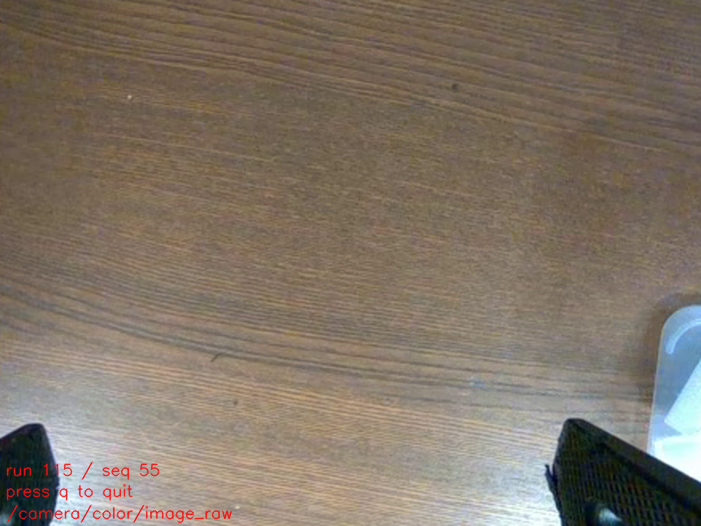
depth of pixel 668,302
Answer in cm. 32.0 centimetres
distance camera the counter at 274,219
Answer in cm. 30.1 centimetres
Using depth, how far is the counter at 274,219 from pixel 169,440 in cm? 15.0 centimetres
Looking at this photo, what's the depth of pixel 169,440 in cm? 30.8 centimetres
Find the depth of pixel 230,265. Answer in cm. 30.1 centimetres
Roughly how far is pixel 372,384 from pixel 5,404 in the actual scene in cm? 22.5 centimetres
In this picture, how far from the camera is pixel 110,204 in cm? 29.4 centimetres
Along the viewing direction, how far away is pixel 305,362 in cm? 30.9 centimetres
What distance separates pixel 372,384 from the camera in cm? 31.2 centimetres
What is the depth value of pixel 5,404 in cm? 29.9 centimetres
